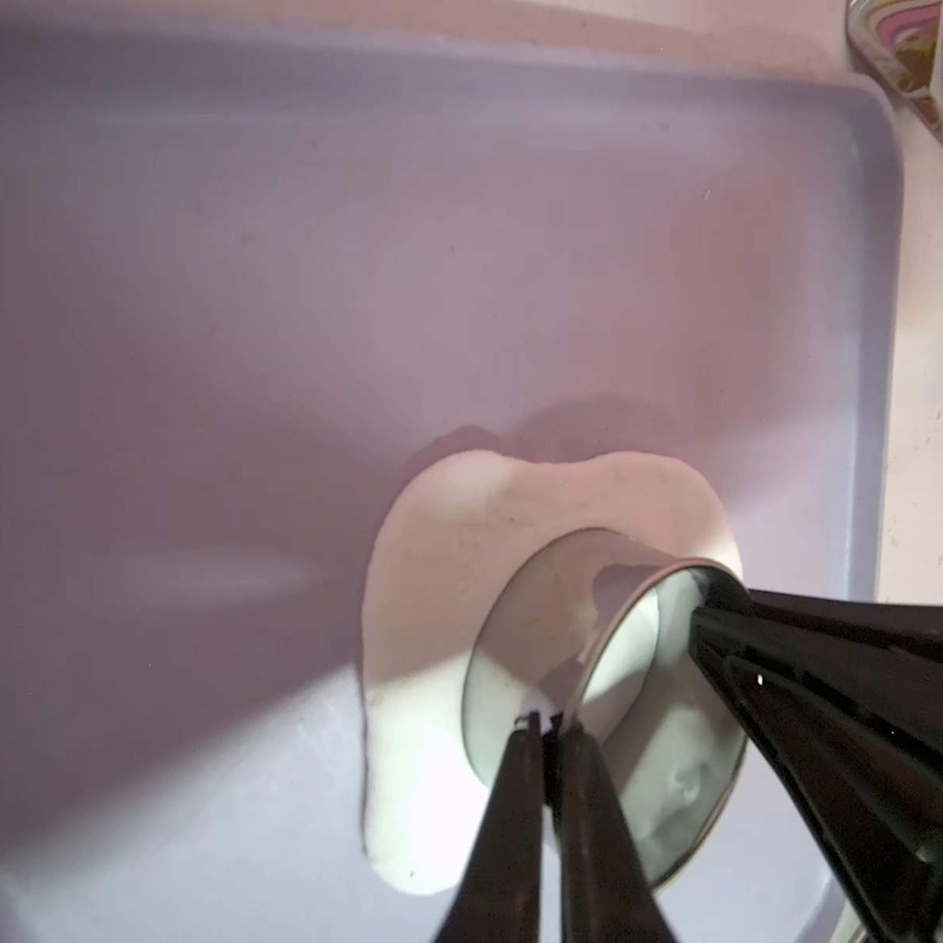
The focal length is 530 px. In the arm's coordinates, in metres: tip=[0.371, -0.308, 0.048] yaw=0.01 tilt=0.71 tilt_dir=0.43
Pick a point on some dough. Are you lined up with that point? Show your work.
Dough: at (442, 556)
Where the gripper would land if lowered vertically: (456, 675)
Error right in the image ≈ -0.003 m
Error up in the image ≈ 0.027 m
Image right, in the arm's axes = (cos(yaw), sin(yaw)) = (cos(0.01), sin(0.01)) = (1.000, 0.010)
Image up, in the arm's axes = (-sin(yaw), cos(yaw)) = (-0.010, 1.000)
Move = error right × image right + error up × image up = -0.003 × (1.000, 0.010) + 0.027 × (-0.010, 1.000) = (-0.003, 0.027) m
Target = tip + move = (0.371, -0.308) + (-0.003, 0.027) = (0.368, -0.281) m
Length of the move = √((-0.003)² + 0.027²) = 0.027 m
Lined up (within 0.02 m)? 0.027 ≥ 0.02, so no
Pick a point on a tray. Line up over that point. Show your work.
Tray: at (116, 328)
Where the gripper would land if lowered vertically: (456, 675)
Error right in the image ≈ -0.051 m
Error up in the image ≈ 0.072 m
Image right, in the arm's axes = (cos(yaw), sin(yaw)) = (cos(0.01), sin(0.01)) = (1.000, 0.010)
Image up, in the arm's axes = (-sin(yaw), cos(yaw)) = (-0.010, 1.000)
Move = error right × image right + error up × image up = -0.051 × (1.000, 0.010) + 0.072 × (-0.010, 1.000) = (-0.052, 0.071) m
Target = tip + move = (0.371, -0.308) + (-0.052, 0.071) = (0.319, -0.237) m
Length of the move = √((-0.052)² + 0.071²) = 0.088 m
Lined up already (within 0.02 m)? 0.088 ≥ 0.02, so no
